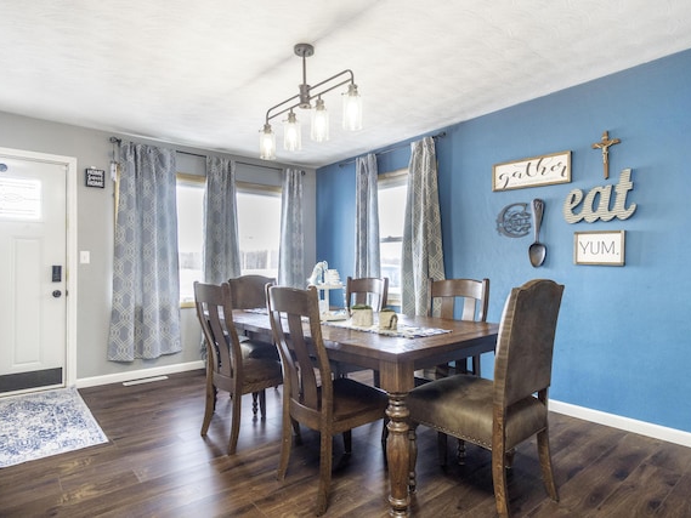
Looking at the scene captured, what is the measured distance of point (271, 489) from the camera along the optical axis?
6.68ft

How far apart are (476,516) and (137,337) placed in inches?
136

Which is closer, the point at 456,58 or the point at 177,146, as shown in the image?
the point at 456,58

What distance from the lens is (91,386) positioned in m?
3.83

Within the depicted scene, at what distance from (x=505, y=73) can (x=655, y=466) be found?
250 cm

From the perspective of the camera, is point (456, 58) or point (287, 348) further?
point (456, 58)

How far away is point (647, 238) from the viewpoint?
2.59 metres

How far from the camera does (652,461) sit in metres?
2.24

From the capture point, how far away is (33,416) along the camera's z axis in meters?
3.05

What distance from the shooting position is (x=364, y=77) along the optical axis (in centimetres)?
282

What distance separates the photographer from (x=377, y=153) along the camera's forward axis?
4.53 meters

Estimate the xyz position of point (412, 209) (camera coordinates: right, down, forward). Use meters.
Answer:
(0.64, -0.48, 3.95)

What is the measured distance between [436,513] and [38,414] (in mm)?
2947

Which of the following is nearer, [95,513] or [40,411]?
[95,513]

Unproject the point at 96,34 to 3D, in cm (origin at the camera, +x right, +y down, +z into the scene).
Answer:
(-135, -122, 229)

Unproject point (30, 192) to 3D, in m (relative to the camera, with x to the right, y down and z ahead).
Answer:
(-2.72, -0.58, 3.65)

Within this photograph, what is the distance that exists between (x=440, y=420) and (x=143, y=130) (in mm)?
3672

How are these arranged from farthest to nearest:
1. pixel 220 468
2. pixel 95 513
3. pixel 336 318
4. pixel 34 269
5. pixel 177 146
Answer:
pixel 177 146, pixel 34 269, pixel 336 318, pixel 220 468, pixel 95 513

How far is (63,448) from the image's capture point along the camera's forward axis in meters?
2.53

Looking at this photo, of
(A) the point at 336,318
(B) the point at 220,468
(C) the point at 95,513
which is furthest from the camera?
(A) the point at 336,318

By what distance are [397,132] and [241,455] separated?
307cm

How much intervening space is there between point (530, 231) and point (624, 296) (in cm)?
80

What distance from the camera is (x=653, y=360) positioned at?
257 cm
